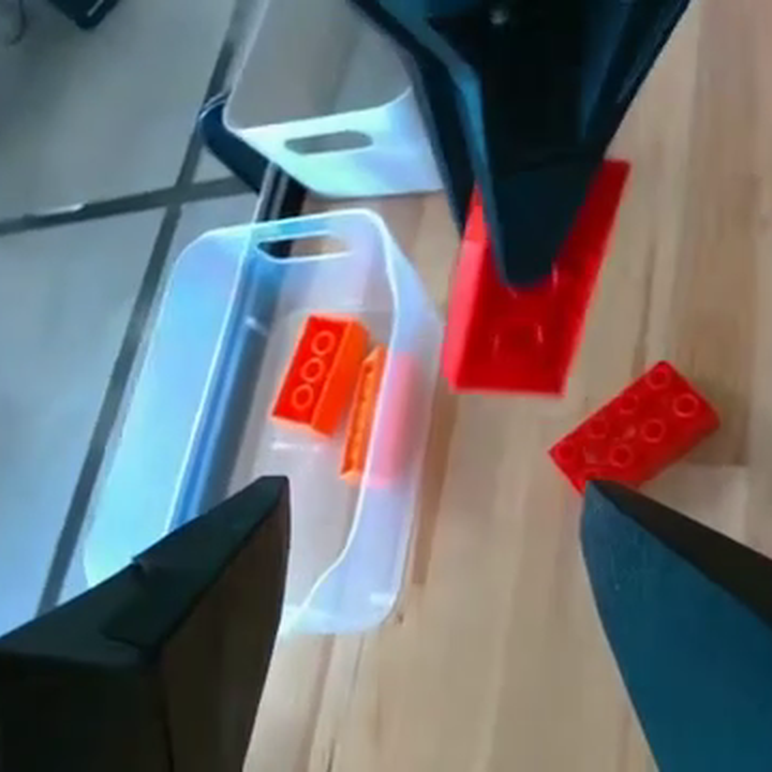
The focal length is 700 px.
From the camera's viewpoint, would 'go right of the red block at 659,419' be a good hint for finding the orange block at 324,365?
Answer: no
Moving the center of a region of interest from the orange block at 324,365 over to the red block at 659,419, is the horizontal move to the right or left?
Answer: right
